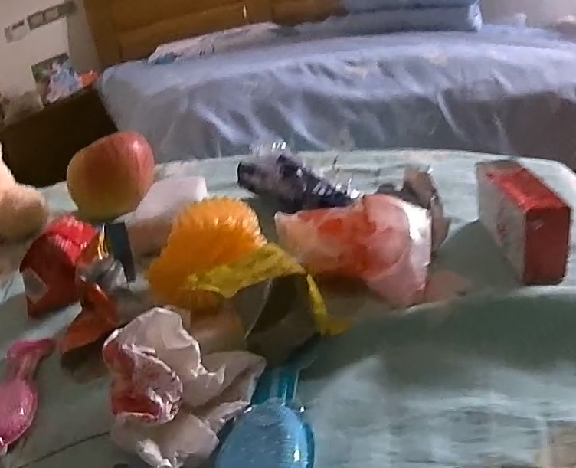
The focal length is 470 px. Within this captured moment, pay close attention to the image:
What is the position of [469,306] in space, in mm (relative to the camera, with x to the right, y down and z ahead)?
(91, 33, 224)

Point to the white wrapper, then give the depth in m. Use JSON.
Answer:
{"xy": [171, 391], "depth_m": 0.172}

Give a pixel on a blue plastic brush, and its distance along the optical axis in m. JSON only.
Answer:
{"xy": [263, 466], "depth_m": 0.152}

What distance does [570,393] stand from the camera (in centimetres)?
17.4

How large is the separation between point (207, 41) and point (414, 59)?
5.445ft

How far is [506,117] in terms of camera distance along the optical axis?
2.353 ft

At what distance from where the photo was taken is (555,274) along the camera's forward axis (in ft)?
0.803

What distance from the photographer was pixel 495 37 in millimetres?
1424

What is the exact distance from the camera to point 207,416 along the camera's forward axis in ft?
0.609

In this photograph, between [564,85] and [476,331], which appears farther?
[564,85]

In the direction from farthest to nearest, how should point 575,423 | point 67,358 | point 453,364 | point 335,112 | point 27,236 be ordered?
1. point 335,112
2. point 27,236
3. point 67,358
4. point 453,364
5. point 575,423

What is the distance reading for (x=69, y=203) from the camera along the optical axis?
522 millimetres

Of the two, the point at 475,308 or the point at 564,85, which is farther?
the point at 564,85

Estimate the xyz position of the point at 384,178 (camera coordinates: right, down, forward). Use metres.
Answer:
(0.083, -0.050, 0.404)

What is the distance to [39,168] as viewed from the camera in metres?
1.976

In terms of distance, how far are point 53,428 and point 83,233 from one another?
0.551 ft

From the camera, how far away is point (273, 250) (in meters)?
0.228

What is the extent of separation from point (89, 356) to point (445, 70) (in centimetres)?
66.8

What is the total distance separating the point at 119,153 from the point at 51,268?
0.147m
